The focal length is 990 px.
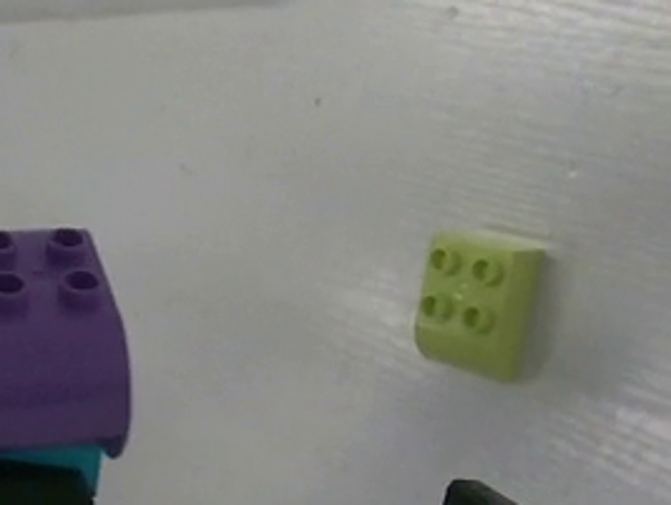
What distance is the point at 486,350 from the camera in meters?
0.34

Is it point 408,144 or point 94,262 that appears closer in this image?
point 94,262

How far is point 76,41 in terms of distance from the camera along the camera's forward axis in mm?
481

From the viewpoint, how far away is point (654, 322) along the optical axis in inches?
12.55

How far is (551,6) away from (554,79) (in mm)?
23

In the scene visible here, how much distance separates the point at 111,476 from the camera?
1.577 ft

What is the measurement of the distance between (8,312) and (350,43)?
217 mm

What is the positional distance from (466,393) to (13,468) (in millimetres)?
190

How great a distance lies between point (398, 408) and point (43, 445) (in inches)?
7.67

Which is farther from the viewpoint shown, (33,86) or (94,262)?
(33,86)

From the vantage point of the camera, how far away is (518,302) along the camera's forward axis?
13.29 inches

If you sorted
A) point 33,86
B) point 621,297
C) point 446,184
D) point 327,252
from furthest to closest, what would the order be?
point 33,86, point 327,252, point 446,184, point 621,297

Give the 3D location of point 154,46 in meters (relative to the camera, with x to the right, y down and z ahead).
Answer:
(-0.082, -0.092, 0.448)

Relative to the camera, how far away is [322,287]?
0.40 m

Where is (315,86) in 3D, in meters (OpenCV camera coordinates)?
(-0.009, -0.063, 0.394)

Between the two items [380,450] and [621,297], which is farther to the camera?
[380,450]

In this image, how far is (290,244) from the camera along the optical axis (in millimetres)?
405

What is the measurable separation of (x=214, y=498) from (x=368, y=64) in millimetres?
200

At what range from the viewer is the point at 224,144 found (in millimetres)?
425

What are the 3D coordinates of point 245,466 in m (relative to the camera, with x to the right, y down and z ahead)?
(-0.040, 0.094, 0.425)

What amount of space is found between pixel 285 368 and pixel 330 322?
0.03 metres

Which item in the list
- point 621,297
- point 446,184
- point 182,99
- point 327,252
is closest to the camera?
point 621,297

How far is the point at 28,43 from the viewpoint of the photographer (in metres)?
0.50
